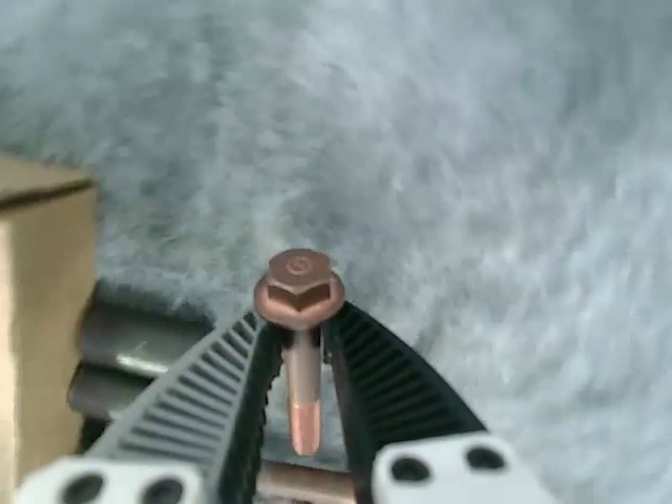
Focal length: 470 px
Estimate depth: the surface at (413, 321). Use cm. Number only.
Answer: 12.9
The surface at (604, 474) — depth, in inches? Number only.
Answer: 5.6
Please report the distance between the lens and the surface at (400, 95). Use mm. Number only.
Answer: 106
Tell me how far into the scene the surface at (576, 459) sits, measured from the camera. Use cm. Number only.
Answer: 14.2
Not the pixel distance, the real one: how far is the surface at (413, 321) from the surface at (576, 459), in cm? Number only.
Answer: 6.8
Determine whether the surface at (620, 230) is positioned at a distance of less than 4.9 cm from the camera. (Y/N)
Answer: N.
